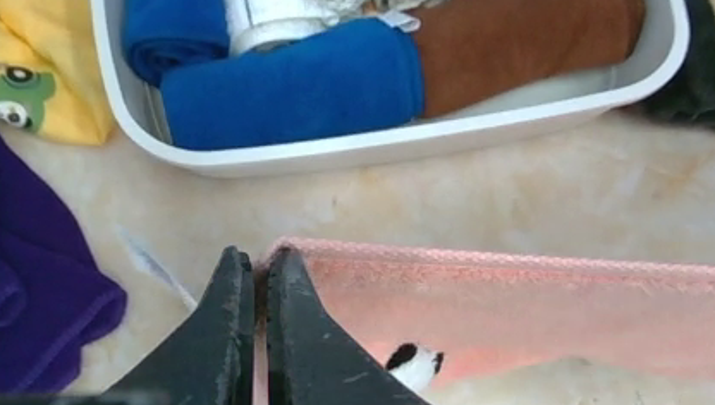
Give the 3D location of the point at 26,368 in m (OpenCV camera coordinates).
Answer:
(-0.198, 0.100, 0.426)

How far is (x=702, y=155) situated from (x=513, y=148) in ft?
0.41

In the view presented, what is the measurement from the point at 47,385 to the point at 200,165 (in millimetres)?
161

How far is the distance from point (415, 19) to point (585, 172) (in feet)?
0.50

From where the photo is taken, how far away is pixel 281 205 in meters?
0.49

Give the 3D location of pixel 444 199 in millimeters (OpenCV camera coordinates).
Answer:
(55, -2, 499)

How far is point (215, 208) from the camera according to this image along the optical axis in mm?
484

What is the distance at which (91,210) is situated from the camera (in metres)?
0.48

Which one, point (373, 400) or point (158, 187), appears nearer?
point (373, 400)

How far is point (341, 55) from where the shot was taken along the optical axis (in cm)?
45.7

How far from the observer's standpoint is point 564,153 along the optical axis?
51.7cm

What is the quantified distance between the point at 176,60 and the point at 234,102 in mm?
59

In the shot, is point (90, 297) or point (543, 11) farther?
point (543, 11)

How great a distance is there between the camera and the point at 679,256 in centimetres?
49.4

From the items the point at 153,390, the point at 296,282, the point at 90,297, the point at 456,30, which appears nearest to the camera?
the point at 153,390

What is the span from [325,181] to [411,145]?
0.224 feet

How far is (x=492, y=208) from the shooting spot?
1.634 feet

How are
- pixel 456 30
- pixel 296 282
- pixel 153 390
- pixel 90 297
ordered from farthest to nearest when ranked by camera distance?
pixel 456 30
pixel 90 297
pixel 296 282
pixel 153 390

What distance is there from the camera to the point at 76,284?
443 millimetres

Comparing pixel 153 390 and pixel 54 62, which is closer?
pixel 153 390

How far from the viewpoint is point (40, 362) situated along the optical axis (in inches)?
16.82

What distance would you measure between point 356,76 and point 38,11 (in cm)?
23.7

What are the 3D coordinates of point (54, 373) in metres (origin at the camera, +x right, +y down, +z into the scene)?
(-0.181, 0.102, 0.427)
